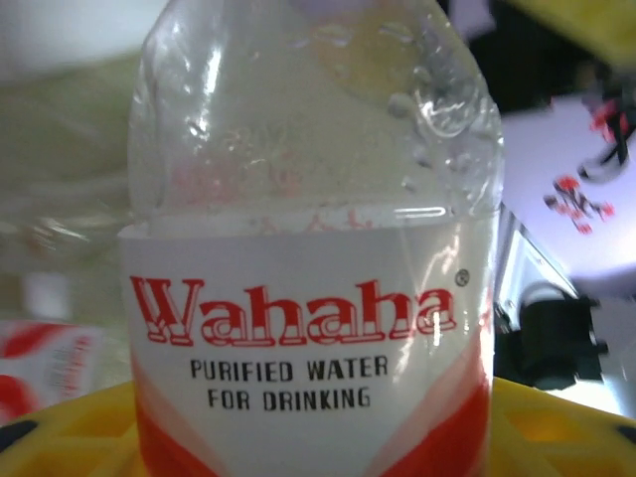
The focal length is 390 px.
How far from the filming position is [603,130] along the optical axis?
55.1cm

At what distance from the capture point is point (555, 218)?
2.184 ft

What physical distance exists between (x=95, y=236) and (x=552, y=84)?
0.316 m

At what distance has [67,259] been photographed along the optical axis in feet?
0.956

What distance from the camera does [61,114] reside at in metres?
0.330

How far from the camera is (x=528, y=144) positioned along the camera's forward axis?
609 mm

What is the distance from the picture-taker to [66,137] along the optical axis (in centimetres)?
32.5

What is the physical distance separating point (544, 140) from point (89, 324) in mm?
638

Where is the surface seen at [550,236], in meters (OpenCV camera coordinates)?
(0.414, -0.004, 0.691)

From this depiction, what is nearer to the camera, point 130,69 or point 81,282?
point 81,282

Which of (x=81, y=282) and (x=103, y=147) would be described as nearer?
(x=81, y=282)

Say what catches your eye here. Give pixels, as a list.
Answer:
- Wahaha bottle [308,298]

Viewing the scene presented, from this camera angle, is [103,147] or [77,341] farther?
[103,147]

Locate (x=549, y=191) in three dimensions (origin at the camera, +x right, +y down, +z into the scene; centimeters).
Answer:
(38.2, -7.7, 64.0)

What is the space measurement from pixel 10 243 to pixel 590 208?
750 millimetres

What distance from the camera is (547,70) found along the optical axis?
15.0 centimetres

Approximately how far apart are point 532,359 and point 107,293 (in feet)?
1.289

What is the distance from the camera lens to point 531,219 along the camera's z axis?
68.7 cm
